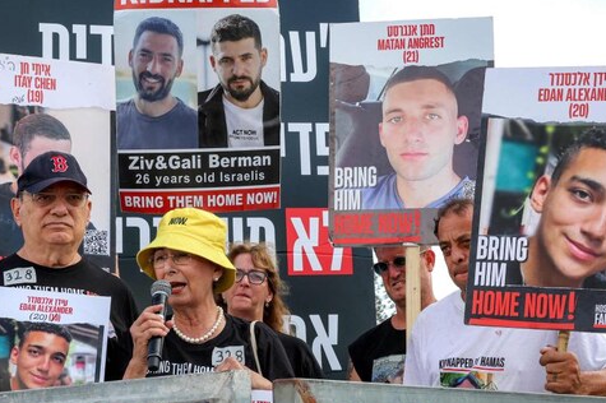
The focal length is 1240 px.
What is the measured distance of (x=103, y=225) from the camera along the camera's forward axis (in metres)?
4.96

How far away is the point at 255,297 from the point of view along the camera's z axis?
5.22 meters

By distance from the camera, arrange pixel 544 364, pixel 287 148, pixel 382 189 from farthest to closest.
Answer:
pixel 287 148 → pixel 382 189 → pixel 544 364

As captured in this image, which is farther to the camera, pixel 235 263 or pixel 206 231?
pixel 235 263

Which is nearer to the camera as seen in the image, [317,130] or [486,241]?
[486,241]

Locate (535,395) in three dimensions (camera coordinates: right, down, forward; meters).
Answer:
(0.49, 0.41, 2.63)

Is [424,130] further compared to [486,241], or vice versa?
[424,130]

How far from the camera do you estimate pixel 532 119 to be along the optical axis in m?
3.99

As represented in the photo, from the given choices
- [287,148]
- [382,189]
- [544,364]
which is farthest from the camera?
[287,148]

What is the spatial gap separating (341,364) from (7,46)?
8.42ft

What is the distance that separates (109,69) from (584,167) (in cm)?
216

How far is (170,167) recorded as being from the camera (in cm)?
545

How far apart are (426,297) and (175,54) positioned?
5.15ft

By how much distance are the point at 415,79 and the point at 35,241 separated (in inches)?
78.8

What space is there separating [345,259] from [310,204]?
375 millimetres

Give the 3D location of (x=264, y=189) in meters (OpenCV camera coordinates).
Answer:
(-0.17, -0.05, 5.46)

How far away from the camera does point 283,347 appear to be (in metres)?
4.41

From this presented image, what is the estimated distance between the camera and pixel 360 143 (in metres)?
5.24

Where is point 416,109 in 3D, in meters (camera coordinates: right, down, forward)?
(0.49, -0.40, 5.32)

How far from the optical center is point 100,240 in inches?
194

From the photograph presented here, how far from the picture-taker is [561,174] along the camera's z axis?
3.96 meters

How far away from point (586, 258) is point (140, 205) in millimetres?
2187

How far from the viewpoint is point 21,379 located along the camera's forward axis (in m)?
3.84
